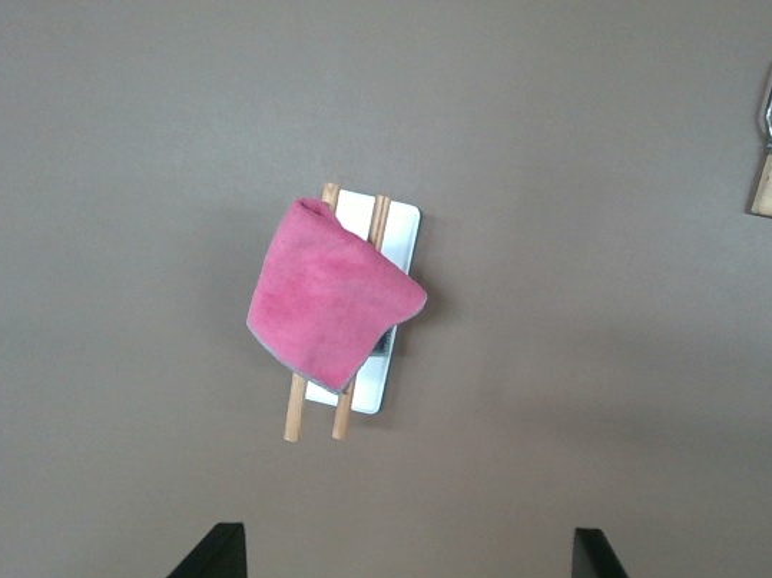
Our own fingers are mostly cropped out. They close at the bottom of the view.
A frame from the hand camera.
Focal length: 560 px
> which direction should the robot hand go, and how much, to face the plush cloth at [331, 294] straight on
left 9.0 cm and up 8.2 cm
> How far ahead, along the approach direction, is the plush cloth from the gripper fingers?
33.0 cm
